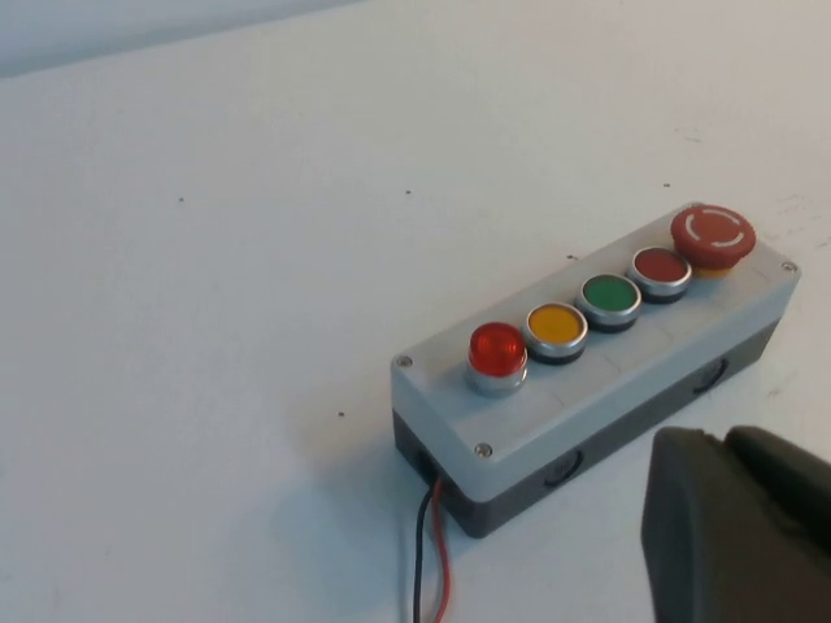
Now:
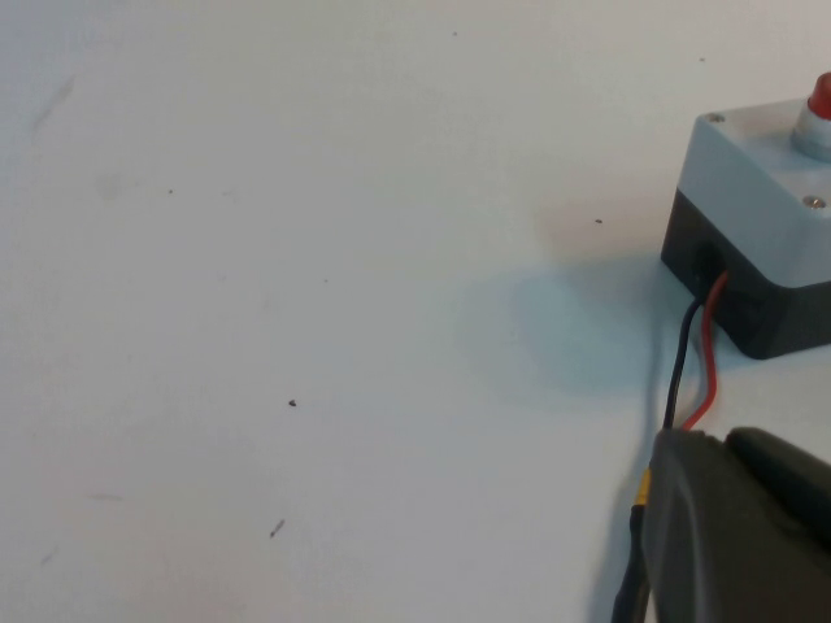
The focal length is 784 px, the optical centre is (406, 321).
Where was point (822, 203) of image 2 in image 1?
[489, 449]
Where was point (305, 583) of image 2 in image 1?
out of view
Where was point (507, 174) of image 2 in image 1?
[255, 371]
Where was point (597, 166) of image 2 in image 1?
[334, 343]
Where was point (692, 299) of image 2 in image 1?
[425, 489]
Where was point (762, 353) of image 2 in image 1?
[481, 533]
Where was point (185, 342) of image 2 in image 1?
out of view
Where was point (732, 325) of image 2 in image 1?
[455, 514]
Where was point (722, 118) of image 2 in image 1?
[410, 361]
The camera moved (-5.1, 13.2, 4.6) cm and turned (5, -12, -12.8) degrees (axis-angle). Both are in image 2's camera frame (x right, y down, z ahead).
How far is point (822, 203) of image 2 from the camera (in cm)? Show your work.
Same point in image 1: (489, 449)
Lens distortion: small
With the camera's turn undone = (489, 449) rotated by (-5, 12, 12.8) degrees = (622, 562)
Disparity in y = 562 - 203 = 359 px
Pixels from centre = 562 - 321 = 241 px
Depth = (focal length × move down - pixels from centre × move ahead) / disparity = (784 × 13.2 - 241 × 4.6) / 359 = (10348.8 - 1108.6) / 359 = 9240.2 / 359 = 25.7 cm
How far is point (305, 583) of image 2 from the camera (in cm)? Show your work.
Same point in image 1: out of view, so can't triangulate
Depth ≈ 23.5 cm
